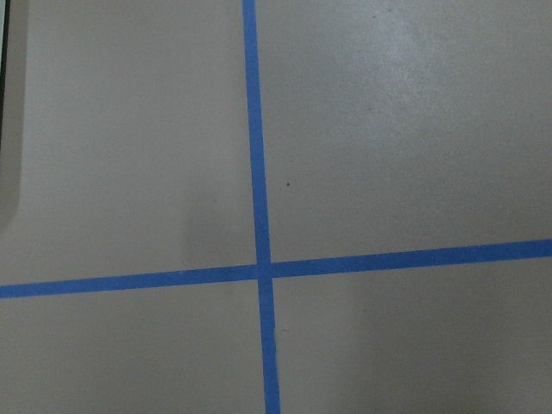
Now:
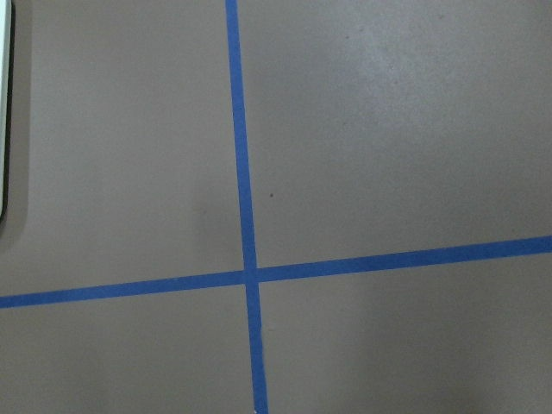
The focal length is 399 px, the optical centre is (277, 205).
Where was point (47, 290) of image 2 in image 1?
[38, 282]
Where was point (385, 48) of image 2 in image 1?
[414, 31]
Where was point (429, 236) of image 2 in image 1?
[460, 232]
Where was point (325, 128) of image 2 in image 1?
[348, 114]
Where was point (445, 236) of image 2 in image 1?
[477, 232]
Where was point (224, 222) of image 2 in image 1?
[236, 212]
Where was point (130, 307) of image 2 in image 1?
[130, 302]
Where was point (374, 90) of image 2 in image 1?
[402, 75]
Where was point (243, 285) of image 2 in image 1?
[256, 281]
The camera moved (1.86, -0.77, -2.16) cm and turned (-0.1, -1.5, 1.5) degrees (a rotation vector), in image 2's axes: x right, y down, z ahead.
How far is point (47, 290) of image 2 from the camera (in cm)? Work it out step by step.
Same point in image 1: (38, 282)
Lens distortion: small
Corrected for the turn = (38, 282) rotated by (0.1, 1.5, -1.5) degrees = (54, 286)
Parallax in x = 54 - 47 = 7 px, too small to triangulate
Depth ~ 33.7 cm
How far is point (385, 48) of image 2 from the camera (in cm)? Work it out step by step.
Same point in image 1: (414, 31)
Lens distortion: small
Corrected for the turn = (414, 31) rotated by (0.1, 1.5, -1.5) degrees = (421, 25)
Parallax in x = 421 - 385 = 36 px
Pixels from centre = 421 - 277 = 144 px
Depth = (focal length * move right - pixels from centre * move ahead) / parallax = (399 * 1.86 - 144 * (-2.16)) / 36 = (742.14 - (-311.04)) / 36 = 1053.18 / 36 = 29.3 cm
